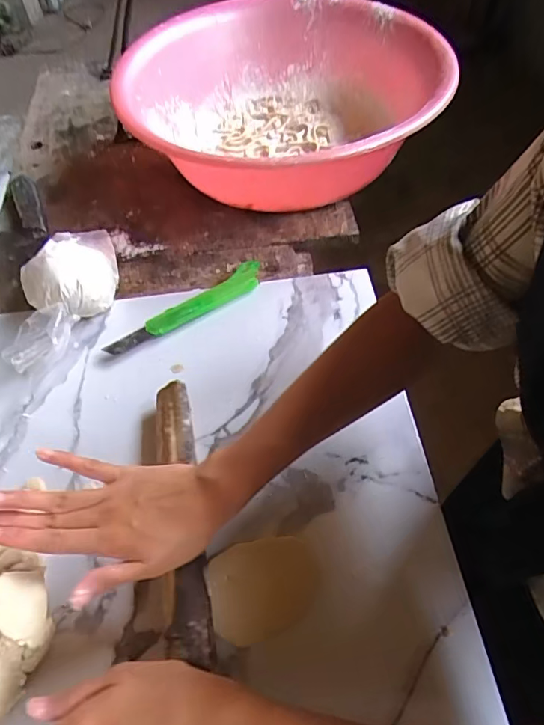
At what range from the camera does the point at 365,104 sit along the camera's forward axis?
2.414 feet

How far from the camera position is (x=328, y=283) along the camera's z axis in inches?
21.39

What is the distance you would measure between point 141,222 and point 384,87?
412mm

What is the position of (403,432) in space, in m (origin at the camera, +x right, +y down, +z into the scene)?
(0.119, 0.064, 0.429)

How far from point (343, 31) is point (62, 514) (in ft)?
2.442

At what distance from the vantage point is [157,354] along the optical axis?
49.2 centimetres

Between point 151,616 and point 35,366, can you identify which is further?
point 35,366

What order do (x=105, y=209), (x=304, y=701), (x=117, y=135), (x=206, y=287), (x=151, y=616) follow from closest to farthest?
(x=304, y=701), (x=151, y=616), (x=206, y=287), (x=105, y=209), (x=117, y=135)

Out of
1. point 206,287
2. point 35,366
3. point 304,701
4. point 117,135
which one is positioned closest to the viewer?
point 304,701

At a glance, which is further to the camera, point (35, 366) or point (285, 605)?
point (35, 366)

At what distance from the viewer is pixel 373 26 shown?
2.307 feet

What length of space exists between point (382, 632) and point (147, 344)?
0.340 m

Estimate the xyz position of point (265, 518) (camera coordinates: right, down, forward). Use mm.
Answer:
(-6, 131, 394)

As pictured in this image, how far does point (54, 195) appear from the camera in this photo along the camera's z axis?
0.673m

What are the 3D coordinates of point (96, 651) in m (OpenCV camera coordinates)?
(-0.131, 0.216, 0.346)

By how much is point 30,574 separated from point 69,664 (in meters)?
0.075

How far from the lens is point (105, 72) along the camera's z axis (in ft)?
2.753

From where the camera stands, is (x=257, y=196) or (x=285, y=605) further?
(x=257, y=196)

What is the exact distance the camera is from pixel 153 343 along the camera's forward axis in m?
0.498

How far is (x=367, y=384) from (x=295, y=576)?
0.162 m

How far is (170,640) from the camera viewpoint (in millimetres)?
316

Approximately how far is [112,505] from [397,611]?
22.8cm

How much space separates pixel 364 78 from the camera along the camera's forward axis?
73.0 centimetres
